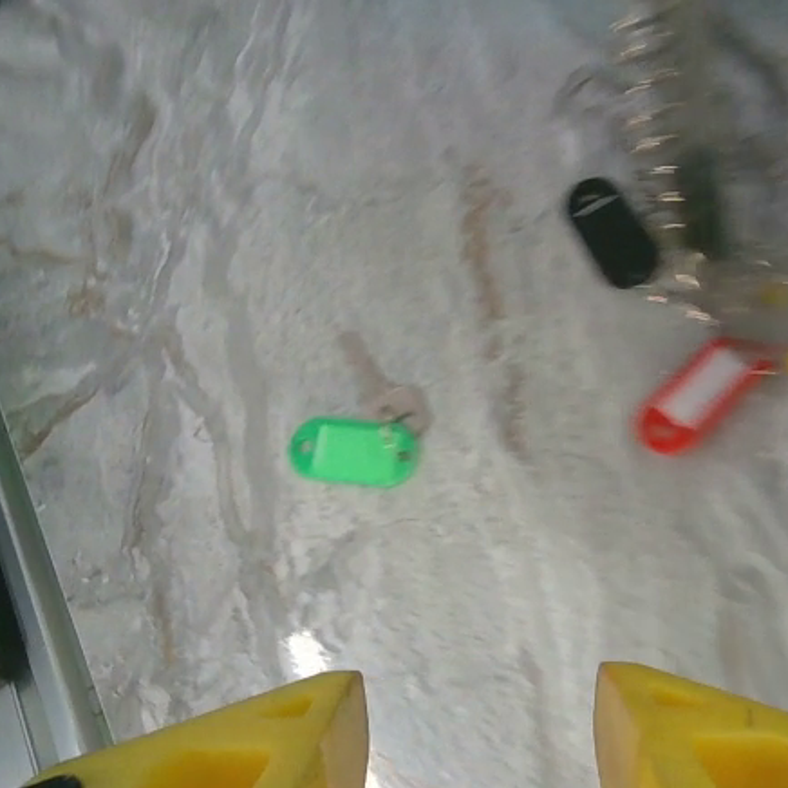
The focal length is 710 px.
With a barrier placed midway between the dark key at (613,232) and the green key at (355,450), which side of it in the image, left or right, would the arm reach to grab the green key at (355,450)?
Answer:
left
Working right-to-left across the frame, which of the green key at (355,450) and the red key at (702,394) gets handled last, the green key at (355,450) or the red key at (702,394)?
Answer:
the green key
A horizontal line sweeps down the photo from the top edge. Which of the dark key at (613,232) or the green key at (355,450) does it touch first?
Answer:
the dark key
